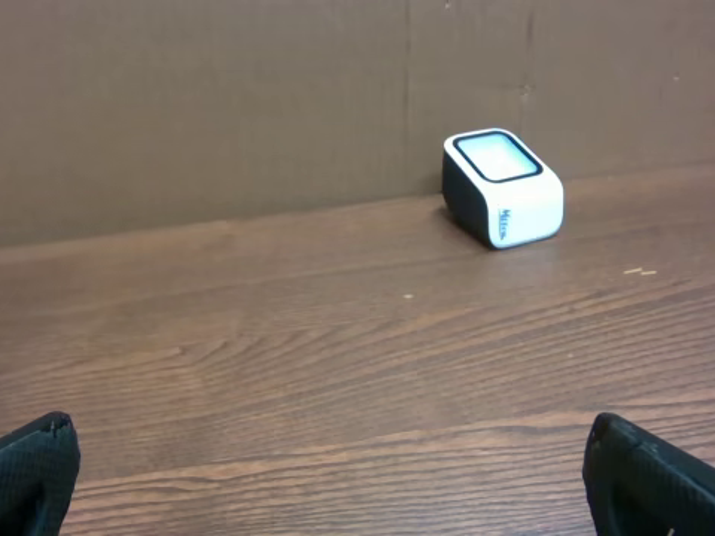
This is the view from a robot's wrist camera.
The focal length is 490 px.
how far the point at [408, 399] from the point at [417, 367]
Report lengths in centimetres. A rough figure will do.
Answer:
3 centimetres.
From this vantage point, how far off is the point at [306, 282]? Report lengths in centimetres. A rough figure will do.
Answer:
47 centimetres.
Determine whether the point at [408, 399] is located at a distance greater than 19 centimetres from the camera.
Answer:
Yes.
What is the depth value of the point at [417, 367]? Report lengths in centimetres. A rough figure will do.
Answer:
36 centimetres.
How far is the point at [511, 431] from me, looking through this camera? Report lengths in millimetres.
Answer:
304 millimetres.
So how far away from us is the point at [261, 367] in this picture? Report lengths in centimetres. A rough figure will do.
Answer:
36 centimetres.
